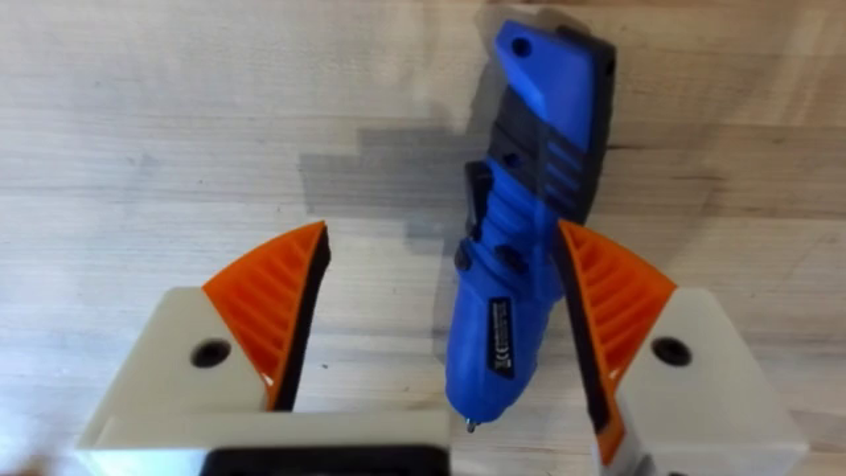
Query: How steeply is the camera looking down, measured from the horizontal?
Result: around 57°
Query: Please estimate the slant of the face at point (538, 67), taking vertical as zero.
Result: around 62°
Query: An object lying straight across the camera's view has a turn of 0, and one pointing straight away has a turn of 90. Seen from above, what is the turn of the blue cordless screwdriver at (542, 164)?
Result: around 86°
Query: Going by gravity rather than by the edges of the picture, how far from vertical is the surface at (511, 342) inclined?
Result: around 70°
